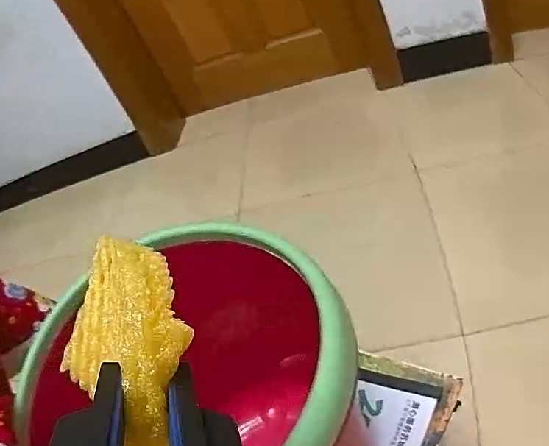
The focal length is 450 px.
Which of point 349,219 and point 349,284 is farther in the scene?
point 349,219

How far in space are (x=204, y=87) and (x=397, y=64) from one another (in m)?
0.762

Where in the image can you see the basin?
(321, 366)

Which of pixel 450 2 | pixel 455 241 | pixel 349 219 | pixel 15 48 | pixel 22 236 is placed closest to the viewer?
pixel 455 241

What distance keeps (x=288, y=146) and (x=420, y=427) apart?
1111 millimetres

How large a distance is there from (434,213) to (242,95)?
3.329 feet

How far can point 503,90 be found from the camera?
127.5 cm

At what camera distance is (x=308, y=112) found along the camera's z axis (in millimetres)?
1543

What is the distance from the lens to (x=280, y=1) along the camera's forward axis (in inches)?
60.03

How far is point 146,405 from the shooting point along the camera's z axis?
10.4 centimetres

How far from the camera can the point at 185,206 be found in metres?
1.383

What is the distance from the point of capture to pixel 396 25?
135.9cm

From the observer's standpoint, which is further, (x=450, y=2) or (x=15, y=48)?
(x=15, y=48)

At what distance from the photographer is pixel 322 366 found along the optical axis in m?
0.210

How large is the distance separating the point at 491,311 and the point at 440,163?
1.556ft

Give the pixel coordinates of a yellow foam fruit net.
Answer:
(126,322)

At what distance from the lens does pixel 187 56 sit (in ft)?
5.491

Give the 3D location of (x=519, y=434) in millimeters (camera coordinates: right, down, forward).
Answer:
(418, 312, 598)

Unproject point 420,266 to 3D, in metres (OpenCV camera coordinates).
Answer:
(0.312, 0.083, 0.925)
